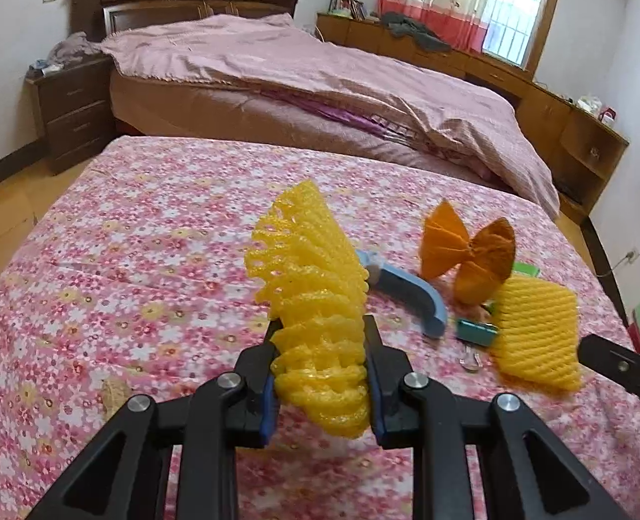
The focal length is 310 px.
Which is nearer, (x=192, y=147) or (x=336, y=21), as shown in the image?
(x=192, y=147)

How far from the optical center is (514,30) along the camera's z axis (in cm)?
208.8

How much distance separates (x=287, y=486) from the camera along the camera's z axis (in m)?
0.102

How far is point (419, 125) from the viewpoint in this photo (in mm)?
663

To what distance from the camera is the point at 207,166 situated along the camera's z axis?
26.2cm

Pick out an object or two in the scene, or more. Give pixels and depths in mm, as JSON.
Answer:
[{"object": "flowered bedspread", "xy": [131, 273], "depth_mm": 163}]

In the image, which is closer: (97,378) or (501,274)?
(97,378)

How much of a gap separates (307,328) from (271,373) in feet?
0.056

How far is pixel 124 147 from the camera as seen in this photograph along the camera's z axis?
0.882 feet

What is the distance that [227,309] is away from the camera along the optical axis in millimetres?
161

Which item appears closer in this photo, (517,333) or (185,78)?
(517,333)

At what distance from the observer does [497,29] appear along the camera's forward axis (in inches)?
85.19

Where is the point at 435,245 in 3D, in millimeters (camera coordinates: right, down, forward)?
(76, -9, 191)

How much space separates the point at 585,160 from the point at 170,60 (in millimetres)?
2838

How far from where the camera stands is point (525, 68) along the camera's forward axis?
7.176 feet

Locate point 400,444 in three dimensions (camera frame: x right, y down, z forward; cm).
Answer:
(2.0, 4.8, 6.7)

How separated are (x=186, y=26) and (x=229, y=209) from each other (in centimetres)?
183.8

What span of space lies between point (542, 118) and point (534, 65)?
2.549 ft
